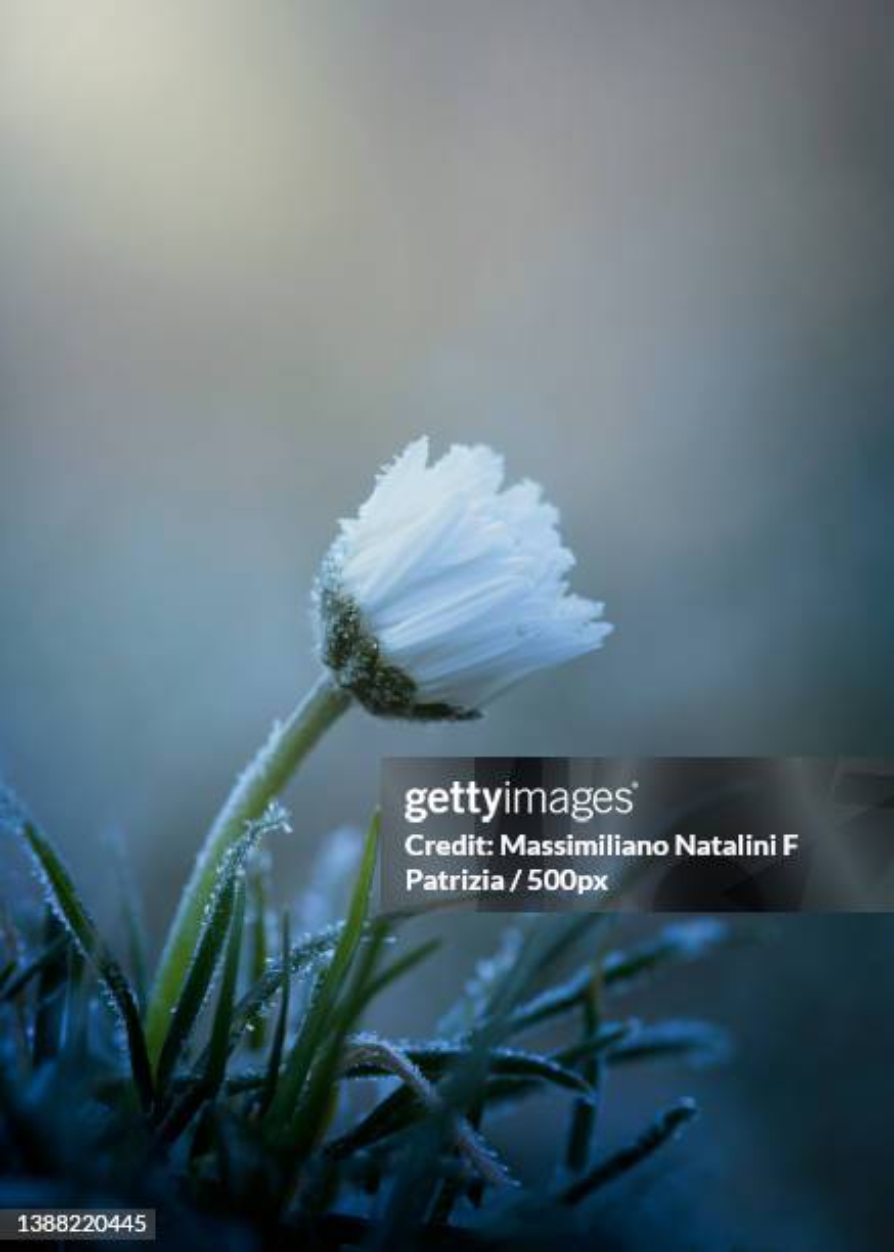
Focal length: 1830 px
> the depth at the green stem located at (228, 831), in cm? Round it.
9 centimetres
